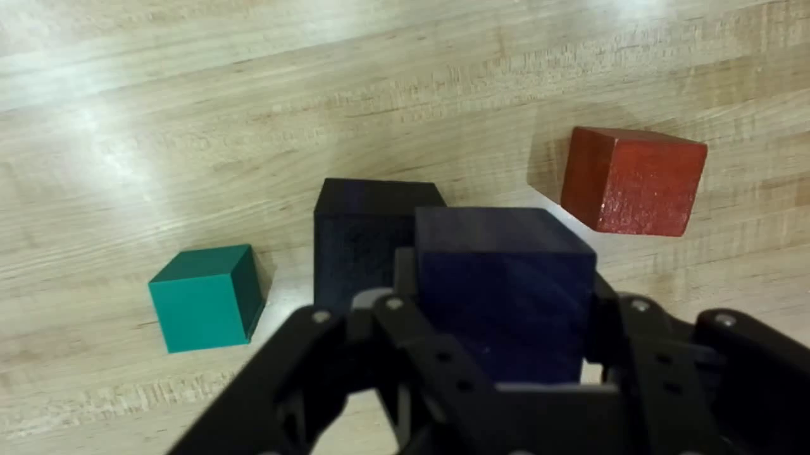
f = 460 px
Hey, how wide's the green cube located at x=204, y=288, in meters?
I'd say 0.061 meters.
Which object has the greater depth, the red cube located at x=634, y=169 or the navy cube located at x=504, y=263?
The red cube is more distant.
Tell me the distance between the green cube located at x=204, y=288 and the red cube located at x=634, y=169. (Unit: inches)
About 9.1 inches, straight-line.
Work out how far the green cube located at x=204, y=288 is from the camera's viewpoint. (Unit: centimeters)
Estimated at 24.9 centimeters.
